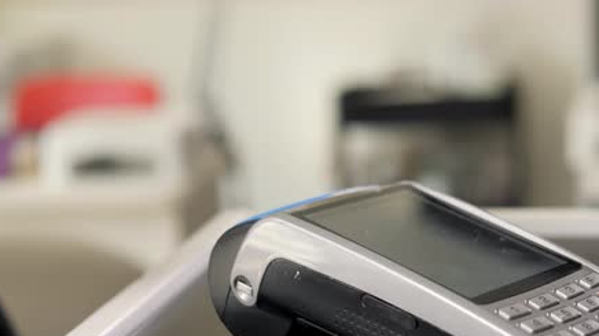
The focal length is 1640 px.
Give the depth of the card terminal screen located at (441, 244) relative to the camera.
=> Close to 538 mm.
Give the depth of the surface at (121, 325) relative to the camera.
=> Close to 573 mm.
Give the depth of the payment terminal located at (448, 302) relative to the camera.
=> Close to 496 mm.
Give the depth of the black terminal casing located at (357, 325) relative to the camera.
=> Close to 517 mm.
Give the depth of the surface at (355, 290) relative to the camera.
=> Close to 511 mm.
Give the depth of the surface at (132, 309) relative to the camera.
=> Close to 585 mm.
